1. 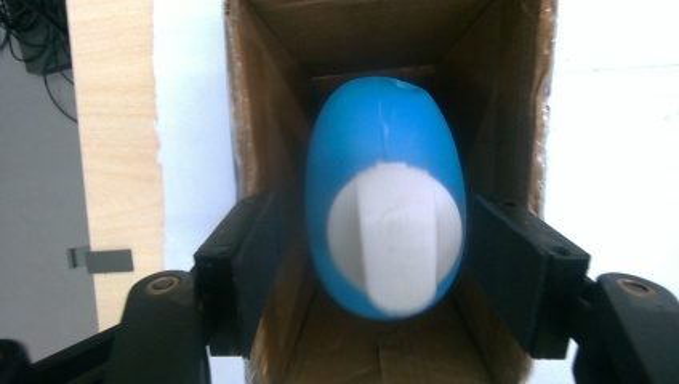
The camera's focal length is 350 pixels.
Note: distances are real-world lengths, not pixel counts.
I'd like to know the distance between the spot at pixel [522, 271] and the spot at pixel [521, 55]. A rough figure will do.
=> about 76 millimeters
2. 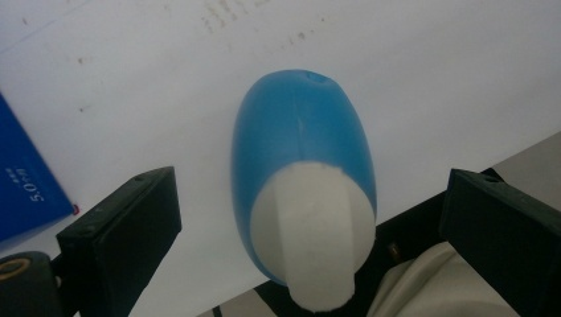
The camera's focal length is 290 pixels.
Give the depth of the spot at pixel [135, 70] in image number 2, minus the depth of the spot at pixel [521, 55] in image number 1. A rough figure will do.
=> 145 millimeters
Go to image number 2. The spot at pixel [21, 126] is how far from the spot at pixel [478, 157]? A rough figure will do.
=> about 444 millimeters
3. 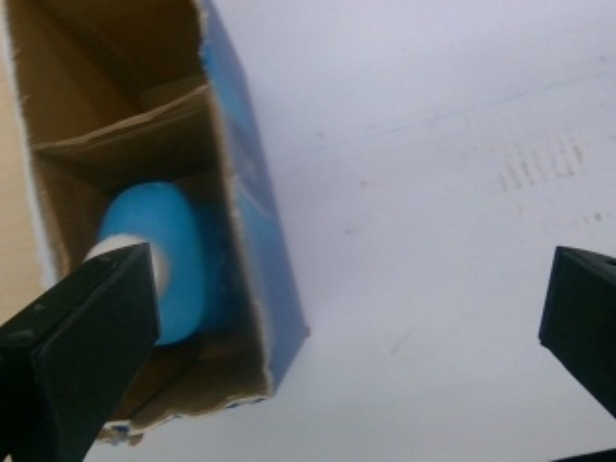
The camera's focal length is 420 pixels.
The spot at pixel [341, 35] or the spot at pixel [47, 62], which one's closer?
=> the spot at pixel [47, 62]
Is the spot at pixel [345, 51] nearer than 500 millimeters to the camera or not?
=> yep
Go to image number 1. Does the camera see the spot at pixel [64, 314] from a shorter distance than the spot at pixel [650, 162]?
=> nope
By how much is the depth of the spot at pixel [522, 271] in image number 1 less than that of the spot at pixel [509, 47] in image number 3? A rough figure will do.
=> 285 millimeters
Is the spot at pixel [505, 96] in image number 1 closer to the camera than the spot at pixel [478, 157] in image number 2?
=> yep
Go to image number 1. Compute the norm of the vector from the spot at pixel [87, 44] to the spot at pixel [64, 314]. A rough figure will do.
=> about 1207 millimeters
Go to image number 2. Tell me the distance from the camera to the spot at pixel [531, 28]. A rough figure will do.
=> about 292 millimeters
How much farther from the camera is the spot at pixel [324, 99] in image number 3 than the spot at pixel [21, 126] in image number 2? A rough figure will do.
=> 116 millimeters
